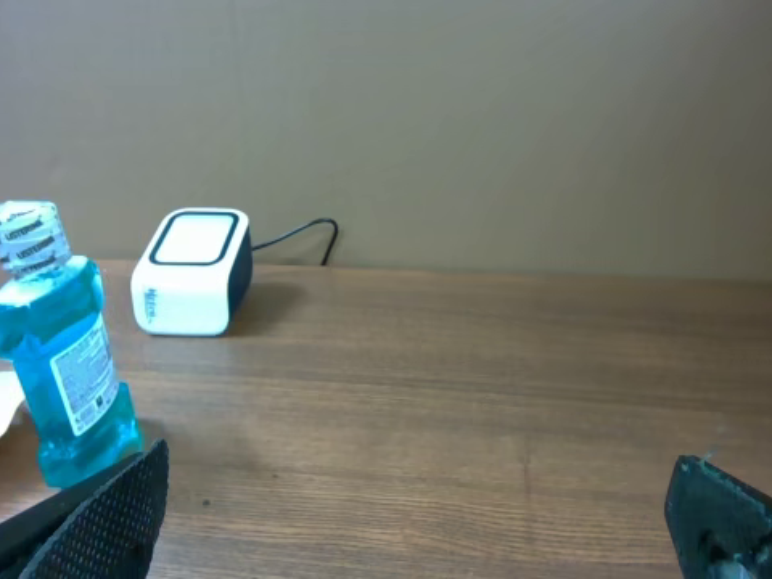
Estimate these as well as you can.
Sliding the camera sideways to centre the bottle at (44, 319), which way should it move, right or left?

left

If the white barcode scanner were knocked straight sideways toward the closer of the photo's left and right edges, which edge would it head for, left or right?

left

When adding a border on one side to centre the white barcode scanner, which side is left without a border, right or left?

right

